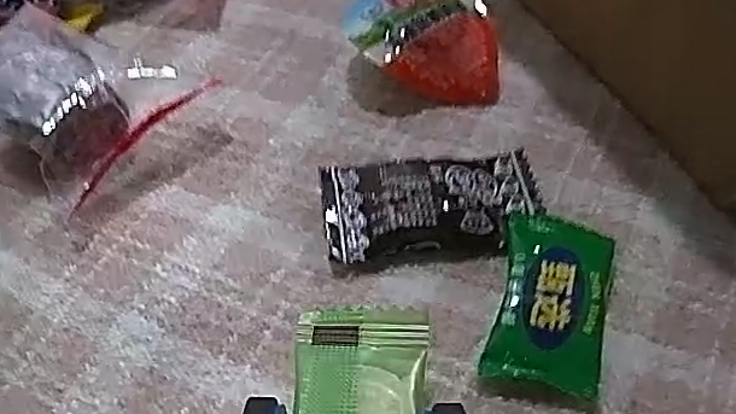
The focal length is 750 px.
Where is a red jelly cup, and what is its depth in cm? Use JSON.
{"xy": [432, 46], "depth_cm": 19.5}
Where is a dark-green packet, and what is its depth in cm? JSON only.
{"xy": [553, 305], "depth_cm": 14.9}
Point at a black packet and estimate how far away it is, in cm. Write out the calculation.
Location: (426, 203)
Edges: (323, 219), (541, 194)
Span in pixels = sqrt((541 - 323)^2 + (219 - 194)^2) = 219 px
Actual span ≈ 5.2 cm
Depth = focal length * actual span / span in pixels = 750 * 5.2 / 219 = 17.8 cm
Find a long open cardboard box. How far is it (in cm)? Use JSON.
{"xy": [583, 4], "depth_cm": 18.5}
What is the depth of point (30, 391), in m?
0.154
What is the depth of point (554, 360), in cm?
14.4
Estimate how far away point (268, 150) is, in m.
0.196
